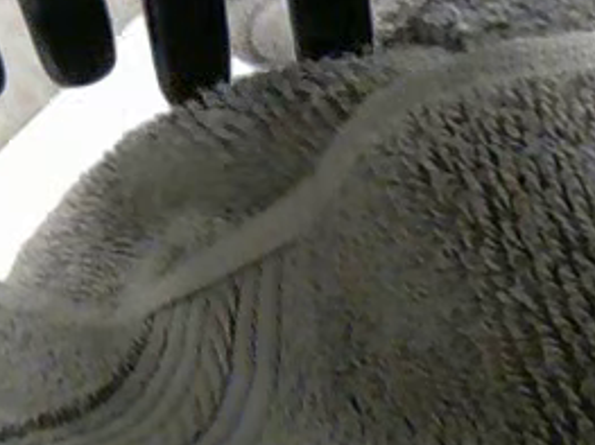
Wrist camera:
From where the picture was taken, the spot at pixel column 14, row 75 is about 0.682 meters away.
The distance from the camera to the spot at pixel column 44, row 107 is 0.697 meters.
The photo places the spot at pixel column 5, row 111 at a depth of 0.672 meters.
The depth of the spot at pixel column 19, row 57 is 0.687 meters.
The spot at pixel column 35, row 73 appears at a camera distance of 0.695 meters.
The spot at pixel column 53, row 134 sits 0.619 meters from the camera.
